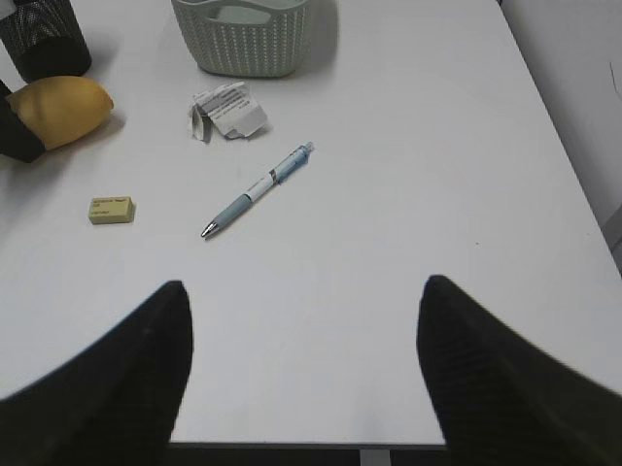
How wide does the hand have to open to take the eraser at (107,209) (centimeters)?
I'd say 2.1 cm.
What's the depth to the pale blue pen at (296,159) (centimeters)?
Roughly 44.8 cm.
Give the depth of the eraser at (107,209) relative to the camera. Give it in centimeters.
It's 40.3 cm away.
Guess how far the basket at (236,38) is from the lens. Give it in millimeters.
Looks like 481 mm.
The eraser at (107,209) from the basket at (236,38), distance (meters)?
Best guess: 0.213 m.
